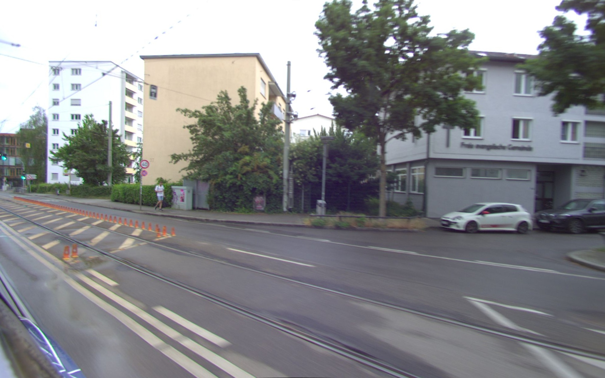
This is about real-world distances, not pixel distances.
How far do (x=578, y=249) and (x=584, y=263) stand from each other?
430cm

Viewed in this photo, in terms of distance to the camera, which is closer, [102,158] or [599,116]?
[599,116]

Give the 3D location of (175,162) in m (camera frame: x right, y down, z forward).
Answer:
(-8.76, -1.78, 22.44)

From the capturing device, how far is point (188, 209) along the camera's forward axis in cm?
2136

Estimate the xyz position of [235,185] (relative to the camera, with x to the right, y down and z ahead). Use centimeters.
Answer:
(-387, -13, 1942)

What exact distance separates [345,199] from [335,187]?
4.10 ft

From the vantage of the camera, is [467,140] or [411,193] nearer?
[467,140]

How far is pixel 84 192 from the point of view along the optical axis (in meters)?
37.1

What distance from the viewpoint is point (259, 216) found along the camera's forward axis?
1800 cm

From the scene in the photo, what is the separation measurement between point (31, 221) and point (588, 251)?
2155 cm

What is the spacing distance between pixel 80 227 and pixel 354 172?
1567 cm

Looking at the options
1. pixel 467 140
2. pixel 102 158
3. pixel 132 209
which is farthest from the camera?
pixel 102 158

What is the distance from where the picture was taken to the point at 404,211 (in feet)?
65.6

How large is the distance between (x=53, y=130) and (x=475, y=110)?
7211 centimetres

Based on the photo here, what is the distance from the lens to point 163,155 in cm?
2737

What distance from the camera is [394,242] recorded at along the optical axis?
430 inches

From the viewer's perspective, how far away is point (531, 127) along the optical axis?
19818 mm

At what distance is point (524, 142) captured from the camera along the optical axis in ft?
64.7

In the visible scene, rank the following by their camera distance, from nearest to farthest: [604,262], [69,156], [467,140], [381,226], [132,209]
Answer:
1. [604,262]
2. [381,226]
3. [467,140]
4. [132,209]
5. [69,156]

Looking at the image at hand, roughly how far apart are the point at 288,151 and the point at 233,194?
4.32 metres

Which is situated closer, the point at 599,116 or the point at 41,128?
the point at 599,116

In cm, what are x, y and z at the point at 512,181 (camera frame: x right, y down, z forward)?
(1377, -41, 2012)

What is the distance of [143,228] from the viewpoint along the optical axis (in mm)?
12130
